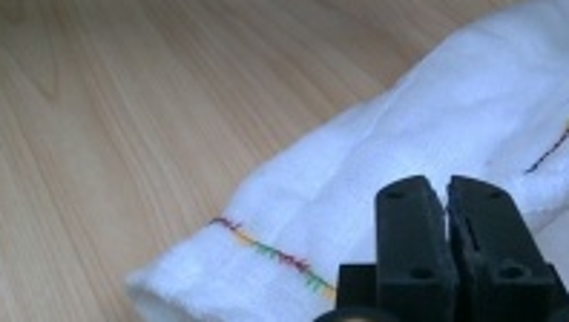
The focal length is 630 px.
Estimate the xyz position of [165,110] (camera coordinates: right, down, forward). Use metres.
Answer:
(-0.044, -0.019, 0.248)

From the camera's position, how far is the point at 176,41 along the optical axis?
10.79 inches

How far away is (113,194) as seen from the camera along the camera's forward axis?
0.730 ft

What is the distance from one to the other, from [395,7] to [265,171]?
0.125m

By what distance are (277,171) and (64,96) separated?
0.090 meters

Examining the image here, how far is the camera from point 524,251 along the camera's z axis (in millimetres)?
78

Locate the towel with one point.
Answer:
(469, 113)

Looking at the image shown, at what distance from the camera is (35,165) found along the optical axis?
0.229 metres

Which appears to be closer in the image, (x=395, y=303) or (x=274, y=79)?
(x=395, y=303)

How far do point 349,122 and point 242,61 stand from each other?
6.1 cm

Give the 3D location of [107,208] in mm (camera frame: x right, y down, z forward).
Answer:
(-57, 16, 218)

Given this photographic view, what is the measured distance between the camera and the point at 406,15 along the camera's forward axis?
295 millimetres

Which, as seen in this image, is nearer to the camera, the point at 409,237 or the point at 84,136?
the point at 409,237

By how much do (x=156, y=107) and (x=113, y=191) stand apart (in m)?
0.041

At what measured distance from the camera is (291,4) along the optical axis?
0.295 meters

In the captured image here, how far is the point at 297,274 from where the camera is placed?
191 mm

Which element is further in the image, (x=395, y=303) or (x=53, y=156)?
(x=53, y=156)

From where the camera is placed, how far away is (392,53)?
276 millimetres
